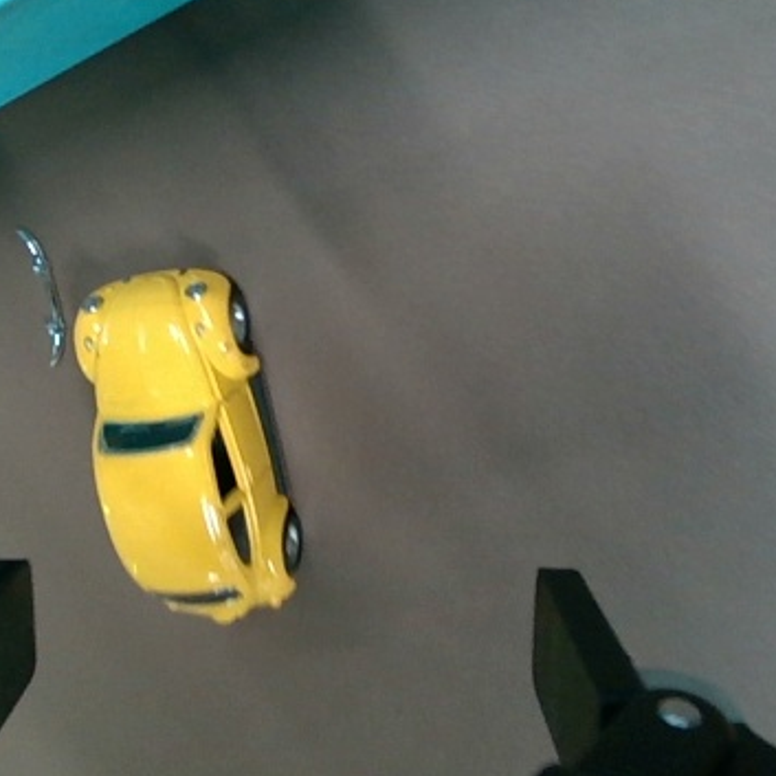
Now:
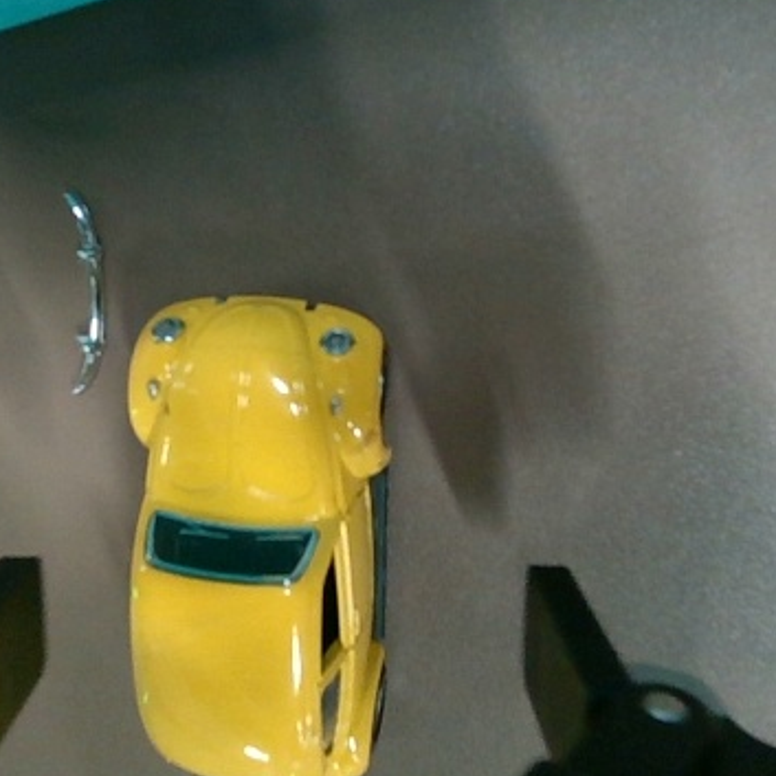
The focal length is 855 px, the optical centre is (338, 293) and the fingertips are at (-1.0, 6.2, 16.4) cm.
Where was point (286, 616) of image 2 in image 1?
[190, 468]
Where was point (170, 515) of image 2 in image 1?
[112, 422]
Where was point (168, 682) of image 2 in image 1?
[128, 526]
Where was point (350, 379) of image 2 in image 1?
[208, 312]
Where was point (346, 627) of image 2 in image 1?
[240, 477]
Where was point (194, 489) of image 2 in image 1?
[123, 402]
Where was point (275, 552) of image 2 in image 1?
[178, 431]
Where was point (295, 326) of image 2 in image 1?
[170, 285]
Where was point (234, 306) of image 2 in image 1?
[133, 281]
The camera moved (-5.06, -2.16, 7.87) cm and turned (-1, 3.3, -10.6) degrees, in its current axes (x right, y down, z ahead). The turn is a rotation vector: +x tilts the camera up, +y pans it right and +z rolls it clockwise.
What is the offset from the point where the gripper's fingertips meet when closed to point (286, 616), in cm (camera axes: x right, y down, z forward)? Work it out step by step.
Match in image 1: (190, 468)
Lens distortion: small
With the camera's turn undone = (190, 468) rotated by (1, -3.3, 10.6) degrees = (111, 420)
Parallax in y = 420 - 616 = -196 px
Pixels from centre = 420 - 293 = 127 px
Depth = (focal length · move down - pixels from centre · move ahead) / parallax = (855 · (-2.16) - 127 · 7.87) / (-196) = (-1846.8 - 999.49) / (-196) = -2846.29 / (-196) = 14.5 cm
Right of the camera = (x - centre x) · depth / focal length = (286 - 338) · 14.5 / 855 = -0.9 cm
Down from the camera = (y - centre y) · depth / focal length = (616 - 293) · 14.5 / 855 = 5.5 cm
Offset = (right, down, depth) - fingertips = (-0.9, 5.5, 14.5) - (-1.0, 6.2, 16.4) = (0.1, -0.7, -1.9) cm
Would closing now pinch that exact spot? yes
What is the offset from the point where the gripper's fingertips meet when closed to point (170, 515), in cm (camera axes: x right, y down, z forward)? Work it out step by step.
Match in image 1: (112, 422)
Lens distortion: small
With the camera's turn undone = (112, 422) rotated by (1, -3.3, 10.6) degrees = (40, 360)
Parallax in y = 360 - 515 = -155 px
Pixels from centre = 360 - 293 = 67 px
Depth = (focal length · move down - pixels from centre · move ahead) / parallax = (855 · (-2.16) - 67 · 7.87) / (-155) = (-1846.8 - 527.29) / (-155) = -2374.09 / (-155) = 15.3 cm
Right of the camera = (x - centre x) · depth / focal length = (170 - 338) · 15.3 / 855 = -3.0 cm
Down from the camera = (y - centre y) · depth / focal length = (515 - 293) · 15.3 / 855 = 4.0 cm
Offset = (right, down, depth) - fingertips = (-3.0, 4.0, 15.3) - (-1.0, 6.2, 16.4) = (-2.0, -2.2, -1.1) cm
Would closing now pinch that exact spot? no
